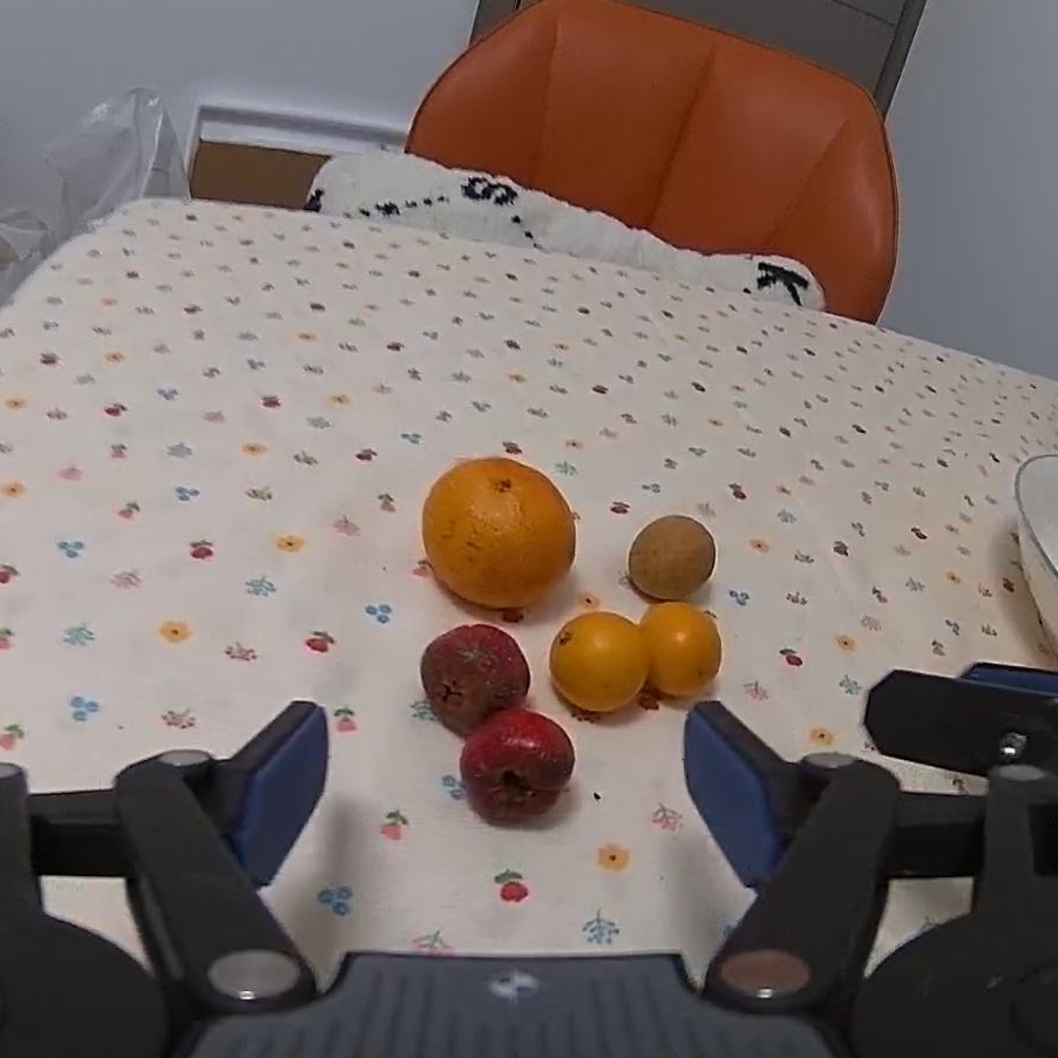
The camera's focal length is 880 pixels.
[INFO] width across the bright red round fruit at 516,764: 1.0 inches
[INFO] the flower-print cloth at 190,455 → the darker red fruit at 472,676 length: 5.1 inches
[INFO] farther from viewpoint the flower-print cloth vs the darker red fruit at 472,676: the flower-print cloth
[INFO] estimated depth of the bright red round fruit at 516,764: 7.1 inches
